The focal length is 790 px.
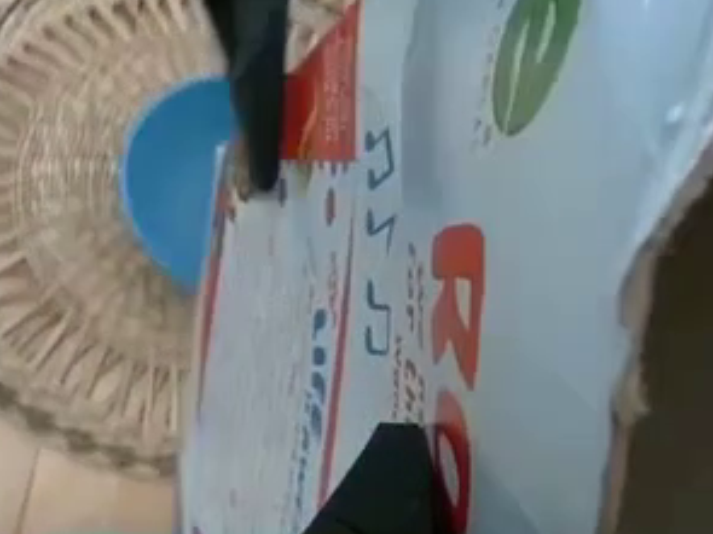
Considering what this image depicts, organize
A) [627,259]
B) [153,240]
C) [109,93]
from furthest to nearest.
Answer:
[109,93], [153,240], [627,259]

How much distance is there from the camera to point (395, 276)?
0.12 metres

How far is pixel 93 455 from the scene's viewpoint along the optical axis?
0.46 meters

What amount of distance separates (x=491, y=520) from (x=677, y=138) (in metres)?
0.04

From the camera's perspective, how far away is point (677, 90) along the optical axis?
6.3 centimetres

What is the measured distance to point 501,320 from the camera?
8.6 centimetres

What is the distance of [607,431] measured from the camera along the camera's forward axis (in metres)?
0.07

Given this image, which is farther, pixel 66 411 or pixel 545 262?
pixel 66 411

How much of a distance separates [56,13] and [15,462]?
30.8 centimetres

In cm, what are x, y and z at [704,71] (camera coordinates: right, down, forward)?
(2.7, -1.5, 6.1)

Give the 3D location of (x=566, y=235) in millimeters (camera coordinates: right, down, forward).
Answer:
(20, -3, 76)

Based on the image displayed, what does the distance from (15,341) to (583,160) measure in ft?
1.50

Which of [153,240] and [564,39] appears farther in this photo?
[153,240]

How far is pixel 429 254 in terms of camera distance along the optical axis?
0.355ft

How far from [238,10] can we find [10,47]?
0.37 meters

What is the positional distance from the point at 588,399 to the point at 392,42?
0.08 meters

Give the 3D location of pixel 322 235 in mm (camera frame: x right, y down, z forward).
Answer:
(-7, -6, 163)

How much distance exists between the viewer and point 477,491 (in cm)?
8.0

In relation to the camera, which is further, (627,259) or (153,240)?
(153,240)

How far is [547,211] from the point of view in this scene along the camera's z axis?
79 mm

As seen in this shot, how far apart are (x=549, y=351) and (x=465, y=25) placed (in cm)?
5.1

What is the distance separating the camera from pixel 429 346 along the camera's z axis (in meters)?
0.10

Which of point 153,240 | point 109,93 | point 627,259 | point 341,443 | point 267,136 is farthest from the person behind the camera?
point 109,93
